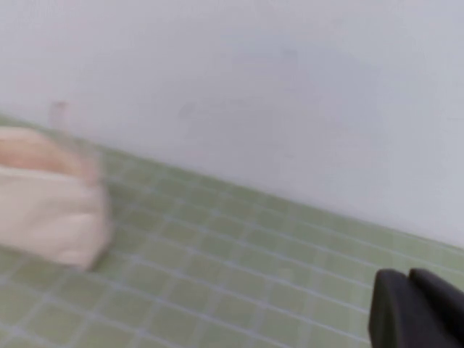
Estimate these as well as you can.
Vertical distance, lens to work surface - 34.8cm
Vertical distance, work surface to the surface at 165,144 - 2.6cm
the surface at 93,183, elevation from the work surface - 10.2cm
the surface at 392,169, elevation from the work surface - 8.9cm
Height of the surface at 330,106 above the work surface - 15.0cm
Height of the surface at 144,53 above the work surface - 14.6cm
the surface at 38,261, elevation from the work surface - 0.0cm
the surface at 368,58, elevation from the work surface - 21.6cm
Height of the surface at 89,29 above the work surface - 15.5cm
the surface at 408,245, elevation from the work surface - 0.0cm
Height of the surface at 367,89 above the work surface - 18.1cm
